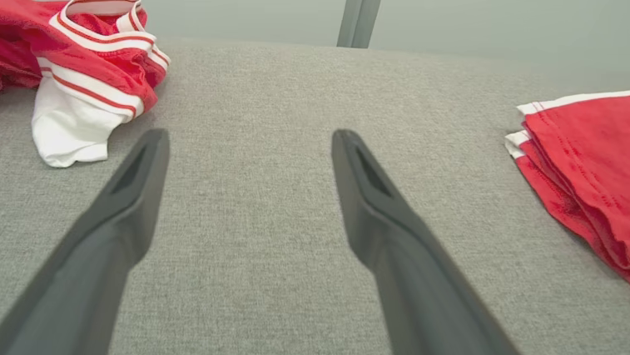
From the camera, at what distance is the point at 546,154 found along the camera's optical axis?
33.4 cm

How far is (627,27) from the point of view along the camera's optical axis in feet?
2.89

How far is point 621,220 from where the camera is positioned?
0.915 ft

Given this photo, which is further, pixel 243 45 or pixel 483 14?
pixel 483 14

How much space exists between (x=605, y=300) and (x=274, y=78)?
281mm

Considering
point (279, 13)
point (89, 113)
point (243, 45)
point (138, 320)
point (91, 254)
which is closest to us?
point (91, 254)

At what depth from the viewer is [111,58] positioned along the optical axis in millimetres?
265

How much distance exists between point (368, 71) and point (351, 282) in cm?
26.2

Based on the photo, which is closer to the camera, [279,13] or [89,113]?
[89,113]

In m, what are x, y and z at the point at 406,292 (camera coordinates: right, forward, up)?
(0.015, 0.078, -0.020)

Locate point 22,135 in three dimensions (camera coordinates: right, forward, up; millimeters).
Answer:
(-204, 250, 27)

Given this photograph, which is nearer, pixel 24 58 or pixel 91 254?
pixel 91 254

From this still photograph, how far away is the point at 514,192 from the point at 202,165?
8.64 inches

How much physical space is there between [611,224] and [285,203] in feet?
0.64

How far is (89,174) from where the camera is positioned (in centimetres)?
24.0

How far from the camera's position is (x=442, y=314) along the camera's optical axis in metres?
0.07

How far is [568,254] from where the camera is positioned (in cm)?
28.5

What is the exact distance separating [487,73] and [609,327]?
11.81 inches

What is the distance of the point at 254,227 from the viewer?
0.798 ft

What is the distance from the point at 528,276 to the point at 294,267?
0.14 metres

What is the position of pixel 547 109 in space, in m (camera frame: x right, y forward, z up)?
(0.183, 0.353, 0.055)

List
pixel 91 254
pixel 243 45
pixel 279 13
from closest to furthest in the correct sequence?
pixel 91 254 < pixel 243 45 < pixel 279 13

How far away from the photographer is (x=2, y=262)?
189mm
